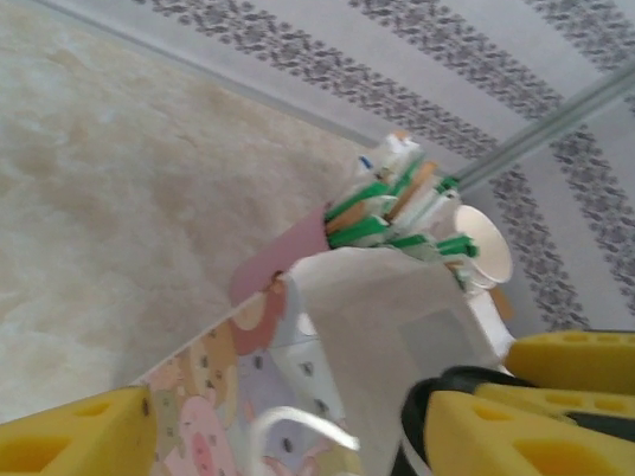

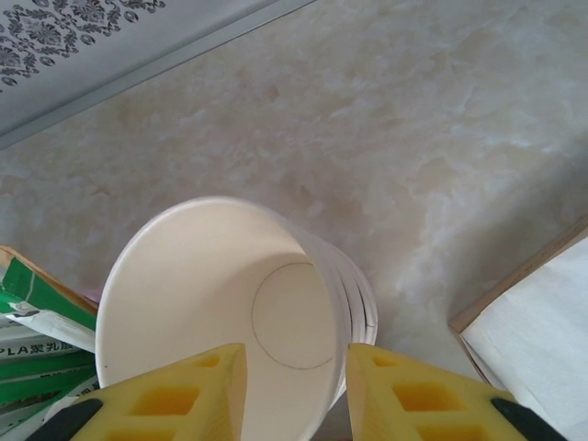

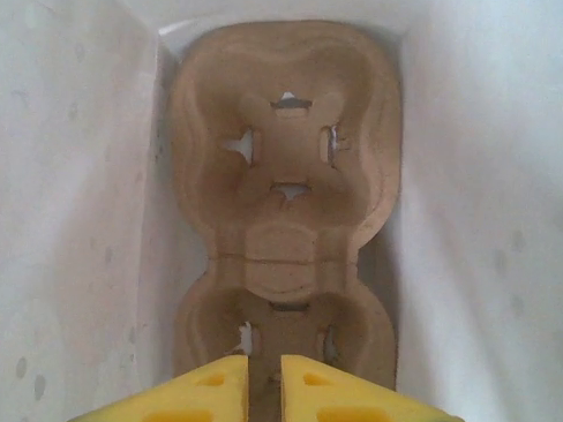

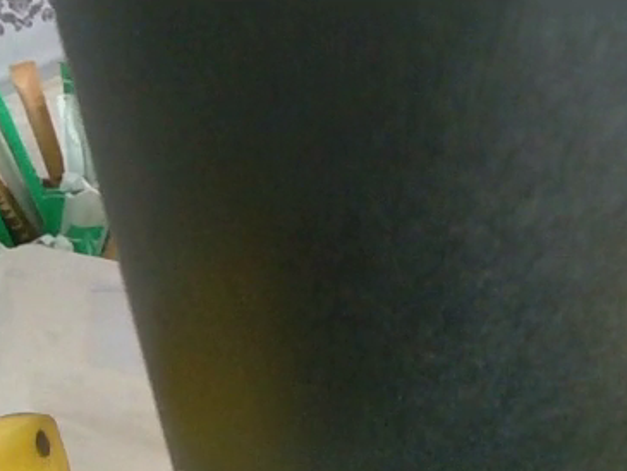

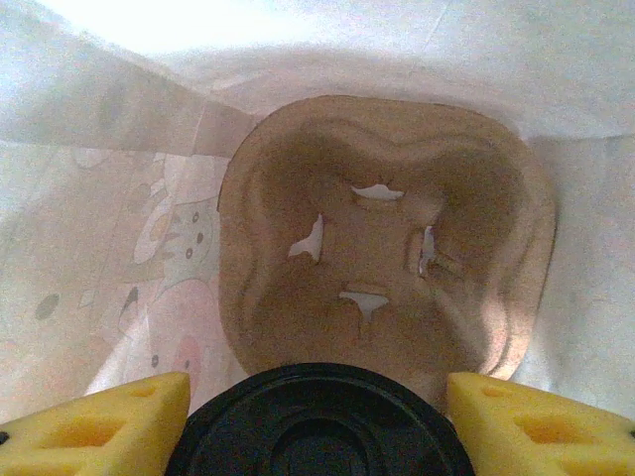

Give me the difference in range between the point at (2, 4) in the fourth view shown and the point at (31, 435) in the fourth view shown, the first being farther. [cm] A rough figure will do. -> Around 61cm.
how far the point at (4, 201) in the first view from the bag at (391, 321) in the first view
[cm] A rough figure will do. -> Around 34cm.
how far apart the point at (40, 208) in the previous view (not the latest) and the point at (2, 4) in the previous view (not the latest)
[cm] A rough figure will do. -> Around 47cm.
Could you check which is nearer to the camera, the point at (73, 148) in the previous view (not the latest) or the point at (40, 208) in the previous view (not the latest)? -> The point at (40, 208) in the previous view (not the latest).
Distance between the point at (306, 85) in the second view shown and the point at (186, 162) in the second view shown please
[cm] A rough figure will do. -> Around 15cm.
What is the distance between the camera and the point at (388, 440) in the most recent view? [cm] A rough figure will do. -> Around 7cm.
